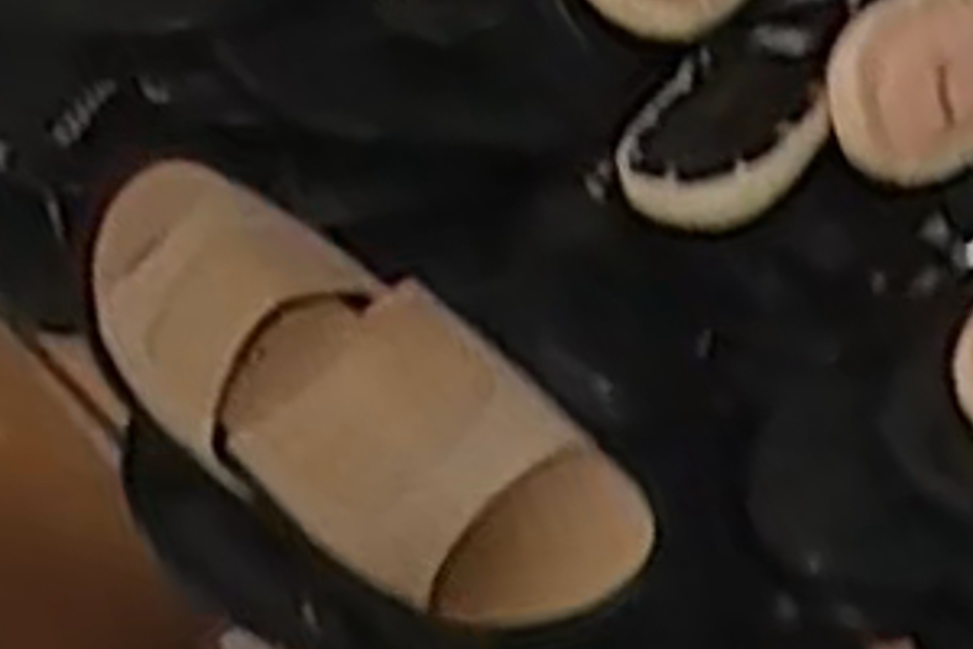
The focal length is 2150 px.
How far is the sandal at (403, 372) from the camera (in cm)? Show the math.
Edges: (98, 229), (634, 577)
Actual span ~ 25.1 cm
Span in the image = sqrt((634 - 98)**2 + (577 - 229)**2) = 639 px
Depth = focal length * actual span / span in the image = 2150 * 25.1 / 639 = 84.5 cm
